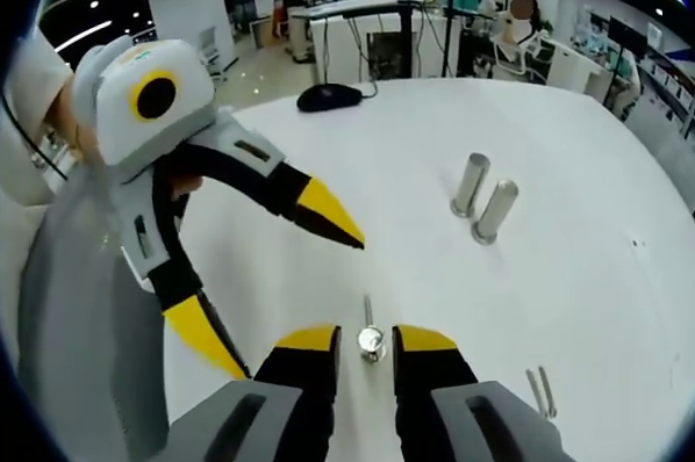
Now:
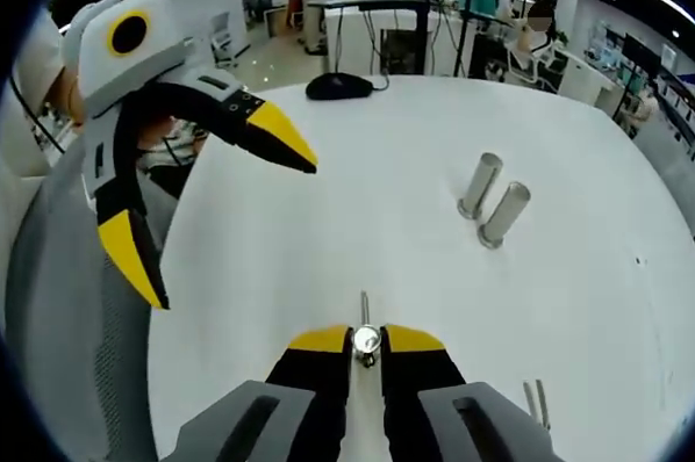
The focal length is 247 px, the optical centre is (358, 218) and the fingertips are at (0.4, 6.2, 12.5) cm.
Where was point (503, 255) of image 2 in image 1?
[497, 250]
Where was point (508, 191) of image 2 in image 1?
[497, 188]
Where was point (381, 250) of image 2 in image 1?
[381, 254]
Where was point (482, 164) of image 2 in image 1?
[471, 164]
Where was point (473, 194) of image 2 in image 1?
[465, 194]
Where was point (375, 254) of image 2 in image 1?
[375, 258]
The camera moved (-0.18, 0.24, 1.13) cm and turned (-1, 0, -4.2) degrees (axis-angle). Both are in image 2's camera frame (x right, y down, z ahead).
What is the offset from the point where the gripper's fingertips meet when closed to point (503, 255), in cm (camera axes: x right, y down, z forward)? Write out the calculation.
In image 1: (497, 250)
Lens distortion: too large to triangulate
Estimated depth ≈ 19.1 cm
Right of the camera ≈ 12.9 cm
Down from the camera ≈ 3.4 cm
From the fingertips = (right, down, depth) − fingertips = (12.9, 3.4, 19.1) − (0.4, 6.2, 12.5) = (12.5, -2.8, 6.6) cm
If I closed now, would that point be between the fingertips? no
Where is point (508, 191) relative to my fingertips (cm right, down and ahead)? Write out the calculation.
In image 1: (497, 188)
Lens distortion: too large to triangulate
Estimated depth ≈ 15.8 cm
Right of the camera ≈ 11.1 cm
Down from the camera ≈ -2.0 cm
From the fingertips = (right, down, depth) − fingertips = (11.1, -2.0, 15.8) − (0.4, 6.2, 12.5) = (10.7, -8.2, 3.3) cm
If I closed now, would that point be between the fingertips? no
